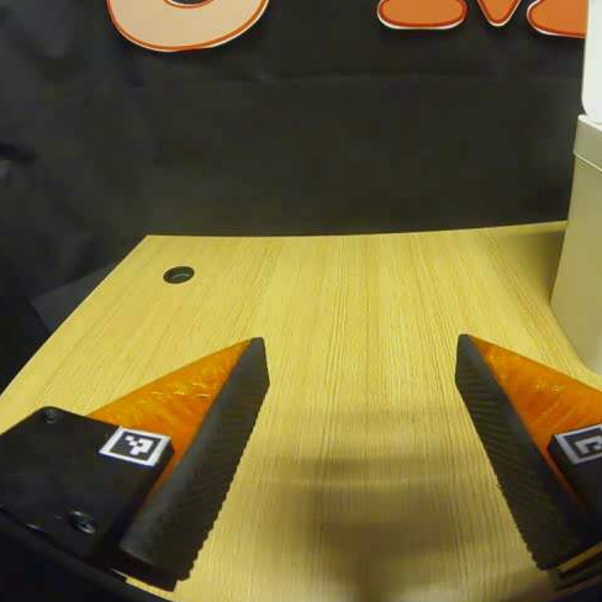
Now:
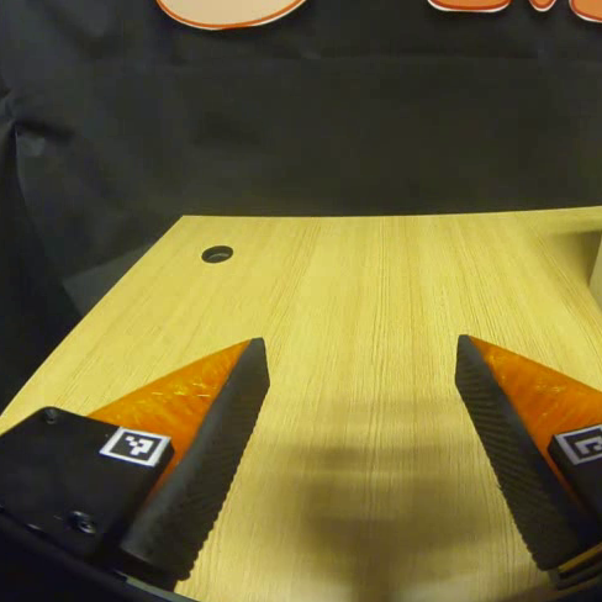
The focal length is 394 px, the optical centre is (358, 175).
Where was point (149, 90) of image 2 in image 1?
[108, 112]
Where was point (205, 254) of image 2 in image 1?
[167, 275]
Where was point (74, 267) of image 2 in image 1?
[41, 286]
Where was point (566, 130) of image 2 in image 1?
[525, 146]
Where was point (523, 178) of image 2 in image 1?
[482, 195]
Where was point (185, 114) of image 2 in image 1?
[143, 135]
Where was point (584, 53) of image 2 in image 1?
[541, 68]
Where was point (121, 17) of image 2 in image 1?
[80, 38]
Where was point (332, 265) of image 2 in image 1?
[289, 286]
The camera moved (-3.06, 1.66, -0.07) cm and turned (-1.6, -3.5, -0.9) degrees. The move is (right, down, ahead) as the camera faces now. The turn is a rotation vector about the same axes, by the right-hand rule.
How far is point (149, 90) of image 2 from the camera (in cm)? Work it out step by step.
Same point in image 1: (108, 112)
Lens distortion: too large to triangulate
Depth ≈ 53.8 cm
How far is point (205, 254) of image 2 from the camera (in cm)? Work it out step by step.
Same point in image 1: (167, 275)
Lens distortion: too large to triangulate
Depth ≈ 57.9 cm
